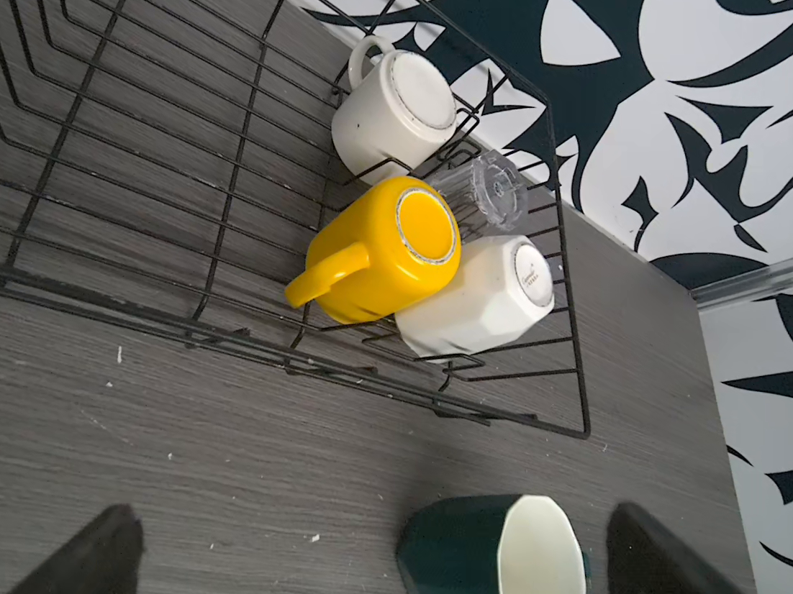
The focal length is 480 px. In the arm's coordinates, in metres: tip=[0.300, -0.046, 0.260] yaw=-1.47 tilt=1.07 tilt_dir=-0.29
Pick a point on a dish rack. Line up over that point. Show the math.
Dish rack: pixel (84, 124)
Going straight down, the gripper lands at: (121, 533)
Offset right in the image ~ -0.074 m
Offset up in the image ~ 0.233 m
Image right, in the arm's axes = (cos(yaw), sin(yaw)) = (cos(-1.47), sin(-1.47)) = (0.101, -0.995)
Image up, in the arm's axes = (-sin(yaw), cos(yaw)) = (0.995, 0.101)
Move = offset right * image right + offset up * image up = -0.074 * (0.101, -0.995) + 0.233 * (0.995, 0.101) = (0.224, 0.097) m
Target = tip + move = (0.300, -0.046) + (0.224, 0.097) = (0.524, 0.051) m
Length of the move = sqrt(0.224**2 + 0.097**2) = 0.244 m
Already lined up (within 0.02 m)? 0.244 >= 0.02, so no
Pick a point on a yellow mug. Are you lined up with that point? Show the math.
Yellow mug: pixel (386, 252)
Going straight down, the gripper lands at: (121, 533)
Offset right in the image ~ 0.098 m
Offset up in the image ~ 0.141 m
Image right, in the arm's axes = (cos(yaw), sin(yaw)) = (cos(-1.47), sin(-1.47)) = (0.101, -0.995)
Image up, in the arm's axes = (-sin(yaw), cos(yaw)) = (0.995, 0.101)
Move = offset right * image right + offset up * image up = 0.098 * (0.101, -0.995) + 0.141 * (0.995, 0.101) = (0.150, -0.083) m
Target = tip + move = (0.300, -0.046) + (0.150, -0.083) = (0.450, -0.129) m
Length of the move = sqrt(0.150**2 + (-0.083)**2) = 0.171 m
Lined up (within 0.02 m)? 0.171 >= 0.02, so no
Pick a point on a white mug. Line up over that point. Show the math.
White mug: pixel (396, 114)
Going straight down, the gripper lands at: (121, 533)
Offset right in the image ~ 0.120 m
Offset up in the image ~ 0.266 m
Image right, in the arm's axes = (cos(yaw), sin(yaw)) = (cos(-1.47), sin(-1.47)) = (0.101, -0.995)
Image up, in the arm's axes = (-sin(yaw), cos(yaw)) = (0.995, 0.101)
Move = offset right * image right + offset up * image up = 0.120 * (0.101, -0.995) + 0.266 * (0.995, 0.101) = (0.277, -0.093) m
Target = tip + move = (0.300, -0.046) + (0.277, -0.093) = (0.577, -0.139) m
Length of the move = sqrt(0.277**2 + (-0.093)**2) = 0.292 m
Already lined up (within 0.02 m)? 0.292 >= 0.02, so no
